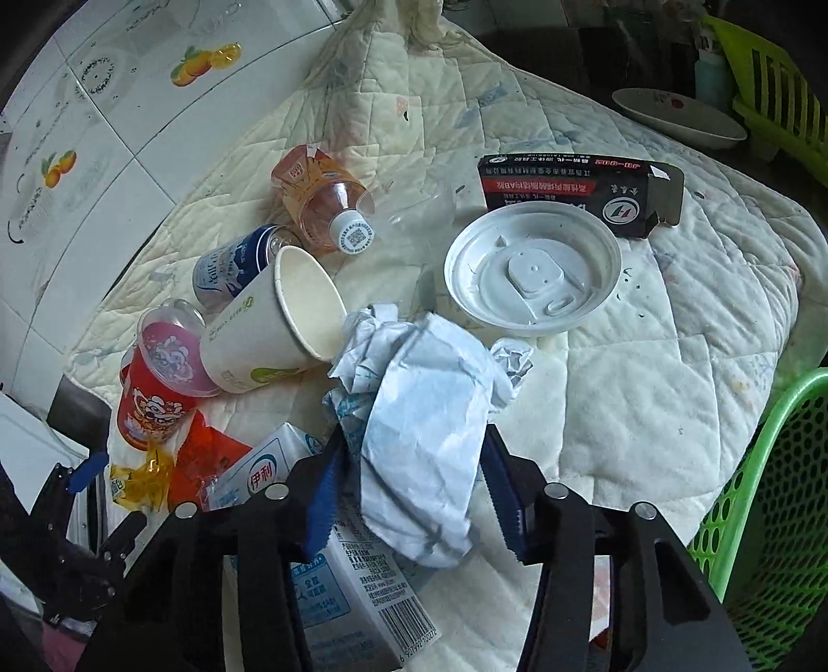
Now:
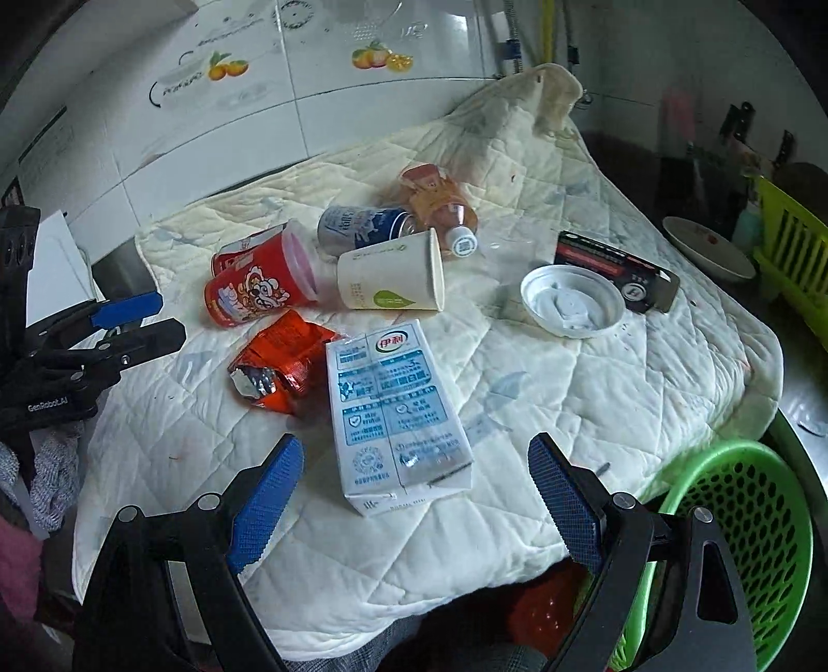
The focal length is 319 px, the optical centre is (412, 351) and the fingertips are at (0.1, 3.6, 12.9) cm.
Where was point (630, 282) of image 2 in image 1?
[611, 198]
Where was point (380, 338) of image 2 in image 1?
[250, 472]
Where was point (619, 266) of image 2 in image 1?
[586, 179]
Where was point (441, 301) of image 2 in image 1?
[331, 349]
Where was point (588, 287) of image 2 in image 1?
[552, 227]
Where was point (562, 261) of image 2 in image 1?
[499, 201]
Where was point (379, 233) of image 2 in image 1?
[246, 273]
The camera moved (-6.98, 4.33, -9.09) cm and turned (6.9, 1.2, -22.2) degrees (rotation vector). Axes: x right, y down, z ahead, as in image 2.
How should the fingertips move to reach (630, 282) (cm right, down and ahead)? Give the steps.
Match in image 1: (611, 198)
Lens distortion: too large to triangulate
Estimated depth ~ 24.5 cm
Right of the camera ~ 20.5 cm
Down from the camera ~ -6.5 cm
From the fingertips = (right, down, depth) - fingertips = (20.5, -6.5, 24.5) - (0.1, 3.6, 12.9) = (20.4, -10.1, 11.6) cm
Is that point where the fingertips would close? no
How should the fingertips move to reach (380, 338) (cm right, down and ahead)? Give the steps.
Match in image 1: (250, 472)
Lens distortion: too large to triangulate
Estimated depth ~ 20.0 cm
Right of the camera = (x - centre x) * depth / focal length = (380 - 412) * 20.0 / 319 = -2.0 cm
Down from the camera = (y - centre y) * depth / focal length = (338 - 351) * 20.0 / 319 = -0.8 cm
From the fingertips = (right, down, depth) - fingertips = (-2.0, -0.8, 20.0) - (0.1, 3.6, 12.9) = (-2.1, -4.4, 7.1) cm
Is that point where the fingertips would close? no
